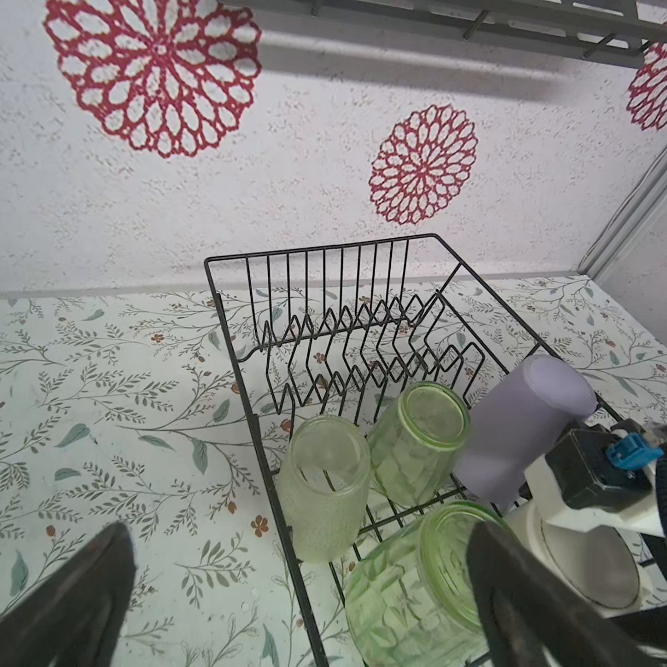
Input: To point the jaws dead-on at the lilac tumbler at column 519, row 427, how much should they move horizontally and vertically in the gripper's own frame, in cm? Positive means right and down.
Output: [+18.5, +12.3]
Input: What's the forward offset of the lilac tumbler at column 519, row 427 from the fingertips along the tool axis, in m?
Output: 0.185
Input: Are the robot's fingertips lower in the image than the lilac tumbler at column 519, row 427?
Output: yes
